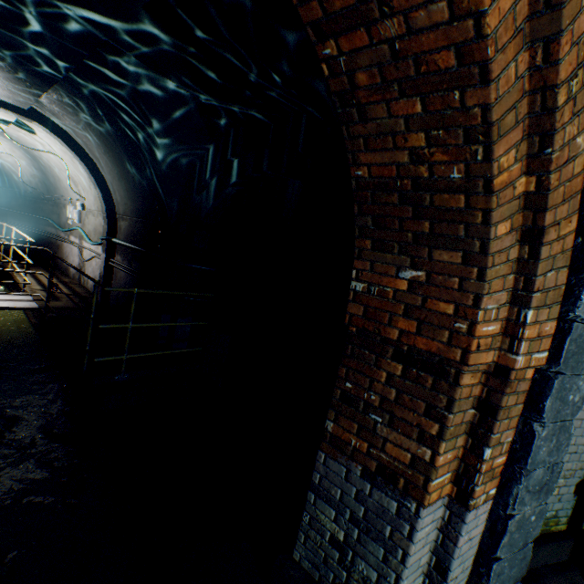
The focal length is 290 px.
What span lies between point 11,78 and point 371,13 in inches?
221

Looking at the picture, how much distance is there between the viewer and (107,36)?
2750mm

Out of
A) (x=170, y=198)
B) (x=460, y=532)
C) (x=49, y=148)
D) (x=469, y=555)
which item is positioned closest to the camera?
(x=460, y=532)

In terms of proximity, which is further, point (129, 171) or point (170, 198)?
point (129, 171)

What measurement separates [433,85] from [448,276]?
1.01 meters

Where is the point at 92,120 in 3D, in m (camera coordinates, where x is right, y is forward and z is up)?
(-3.39, 4.96, 2.91)

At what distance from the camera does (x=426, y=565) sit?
2.15 metres

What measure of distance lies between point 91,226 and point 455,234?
9587 millimetres

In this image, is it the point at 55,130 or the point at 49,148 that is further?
the point at 49,148

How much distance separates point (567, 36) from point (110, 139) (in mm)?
6112

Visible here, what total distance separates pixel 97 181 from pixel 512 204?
7.76 metres

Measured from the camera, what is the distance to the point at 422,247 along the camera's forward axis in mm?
1831

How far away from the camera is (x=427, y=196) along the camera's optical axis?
168cm

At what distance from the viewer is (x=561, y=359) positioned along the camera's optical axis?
6.77 ft

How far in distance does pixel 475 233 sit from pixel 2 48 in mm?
5368

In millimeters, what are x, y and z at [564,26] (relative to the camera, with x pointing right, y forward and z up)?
(1079, 1157, 1054)

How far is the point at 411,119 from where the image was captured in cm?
146

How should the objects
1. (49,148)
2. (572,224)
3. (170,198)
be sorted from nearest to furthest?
1. (572,224)
2. (170,198)
3. (49,148)

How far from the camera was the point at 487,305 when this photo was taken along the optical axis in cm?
173

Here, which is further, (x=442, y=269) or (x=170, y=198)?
(x=170, y=198)

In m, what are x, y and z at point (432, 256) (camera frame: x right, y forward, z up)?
(0.88, 1.81, 0.22)

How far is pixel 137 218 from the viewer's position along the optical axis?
20.6 ft

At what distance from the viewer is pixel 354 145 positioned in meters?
1.75
